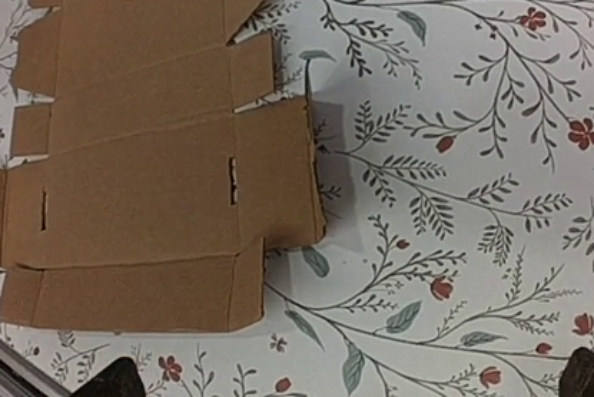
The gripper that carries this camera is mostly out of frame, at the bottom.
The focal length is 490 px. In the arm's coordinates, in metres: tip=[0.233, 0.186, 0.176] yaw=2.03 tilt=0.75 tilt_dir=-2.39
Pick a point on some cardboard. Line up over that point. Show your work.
Cardboard: pixel (153, 192)
Going straight down, the gripper lands at: (432, 314)
Error right in the image ≈ -0.177 m
Error up in the image ≈ 0.077 m
Image right, in the arm's axes = (cos(yaw), sin(yaw)) = (cos(2.03), sin(2.03)) = (-0.443, 0.896)
Image up, in the arm's axes = (-sin(yaw), cos(yaw)) = (-0.896, -0.443)
Move = error right × image right + error up × image up = -0.177 × (-0.443, 0.896) + 0.077 × (-0.896, -0.443) = (0.009, -0.193) m
Target = tip + move = (0.233, 0.186) + (0.009, -0.193) = (0.242, -0.007) m
Length of the move = √(0.009² + (-0.193)²) = 0.193 m
Lined up before moving (within 0.02 m)? 0.193 ≥ 0.02, so no
